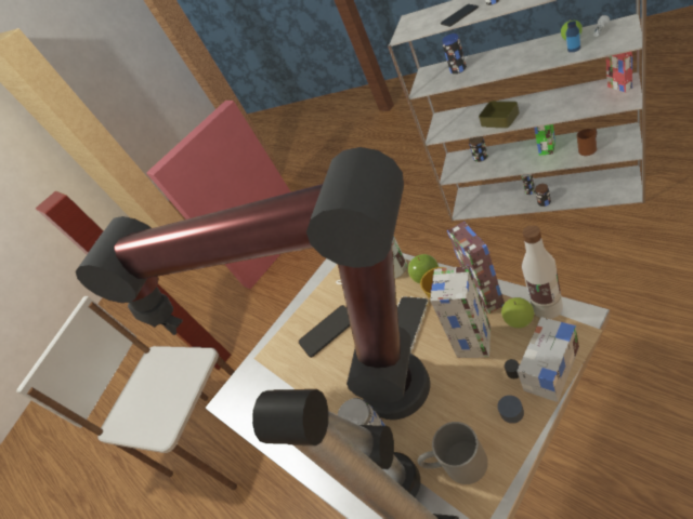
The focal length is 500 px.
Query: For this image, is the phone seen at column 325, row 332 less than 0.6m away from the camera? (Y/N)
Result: N
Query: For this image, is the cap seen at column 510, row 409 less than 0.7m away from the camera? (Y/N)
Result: N
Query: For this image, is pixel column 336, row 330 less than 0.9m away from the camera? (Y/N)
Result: N
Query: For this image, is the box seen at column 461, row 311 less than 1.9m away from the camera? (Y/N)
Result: Y
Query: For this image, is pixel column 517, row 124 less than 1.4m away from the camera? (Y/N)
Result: N
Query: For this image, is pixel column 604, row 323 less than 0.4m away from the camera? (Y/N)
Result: N
